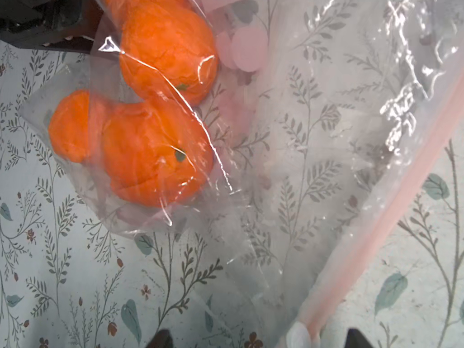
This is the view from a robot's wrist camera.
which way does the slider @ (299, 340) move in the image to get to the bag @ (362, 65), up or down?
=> Up
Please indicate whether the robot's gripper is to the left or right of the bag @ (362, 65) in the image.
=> Left
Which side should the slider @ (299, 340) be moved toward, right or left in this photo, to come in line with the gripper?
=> Left
